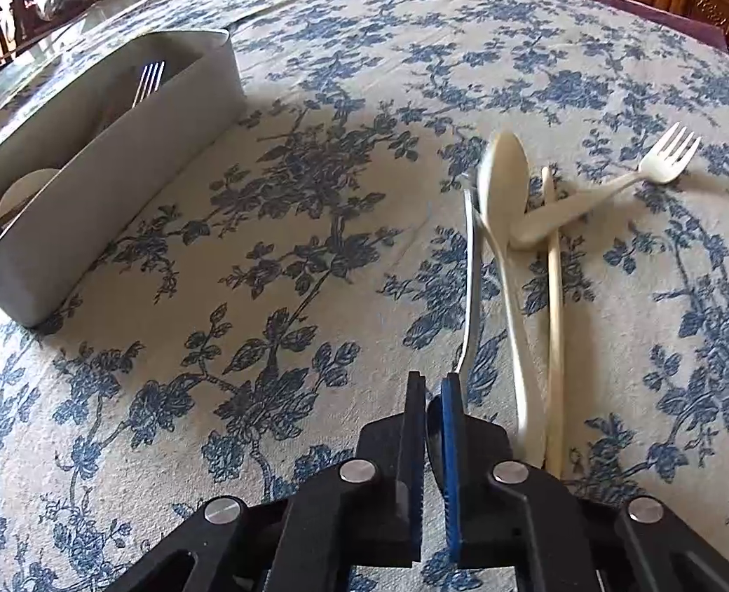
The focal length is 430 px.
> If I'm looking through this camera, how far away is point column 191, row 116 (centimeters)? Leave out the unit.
22.4
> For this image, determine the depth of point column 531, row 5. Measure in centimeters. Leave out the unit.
36.9
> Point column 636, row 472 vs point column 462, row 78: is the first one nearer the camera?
yes
